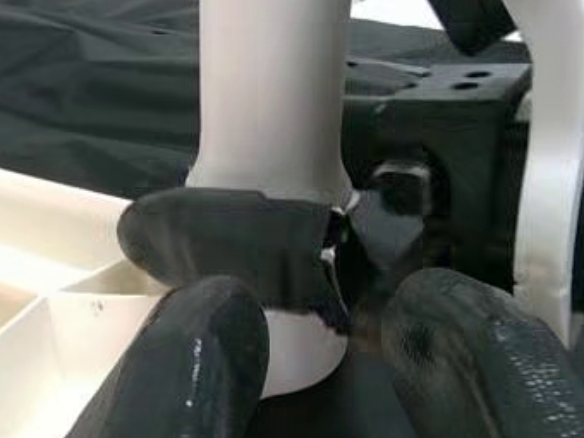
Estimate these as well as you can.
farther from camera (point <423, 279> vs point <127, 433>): point <423, 279>
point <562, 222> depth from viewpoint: 12.2 centimetres
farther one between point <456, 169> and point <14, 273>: point <14, 273>
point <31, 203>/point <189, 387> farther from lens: point <31, 203>
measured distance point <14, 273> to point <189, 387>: 15.1 centimetres
